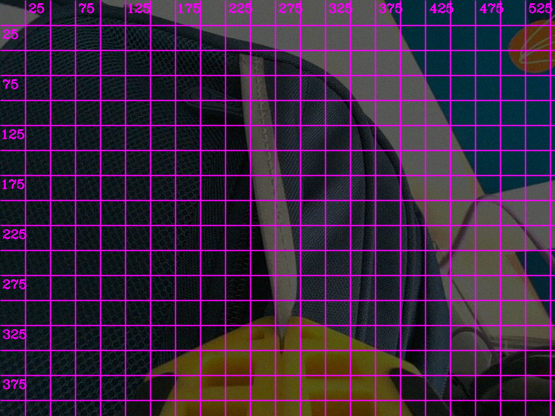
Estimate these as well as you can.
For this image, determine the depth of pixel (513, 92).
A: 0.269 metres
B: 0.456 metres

B

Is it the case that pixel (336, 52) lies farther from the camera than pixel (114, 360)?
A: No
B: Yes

B

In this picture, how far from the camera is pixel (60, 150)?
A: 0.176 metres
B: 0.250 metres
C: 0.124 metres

C

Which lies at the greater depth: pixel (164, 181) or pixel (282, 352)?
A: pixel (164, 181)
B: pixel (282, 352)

A

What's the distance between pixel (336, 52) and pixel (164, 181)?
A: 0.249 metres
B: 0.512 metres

B

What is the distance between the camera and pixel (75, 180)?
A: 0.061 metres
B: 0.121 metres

B

